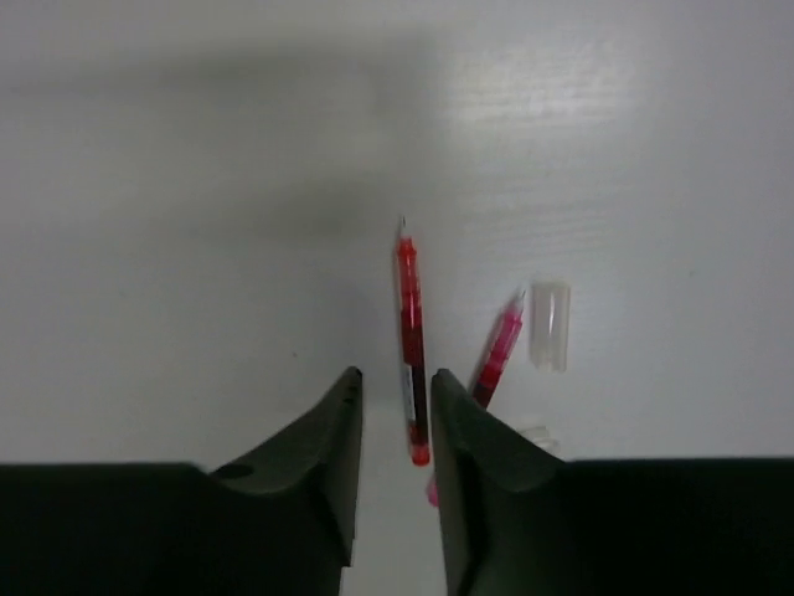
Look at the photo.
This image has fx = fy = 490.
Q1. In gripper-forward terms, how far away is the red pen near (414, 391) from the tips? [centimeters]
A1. ~4cm

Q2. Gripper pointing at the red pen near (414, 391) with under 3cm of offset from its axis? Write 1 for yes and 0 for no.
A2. 0

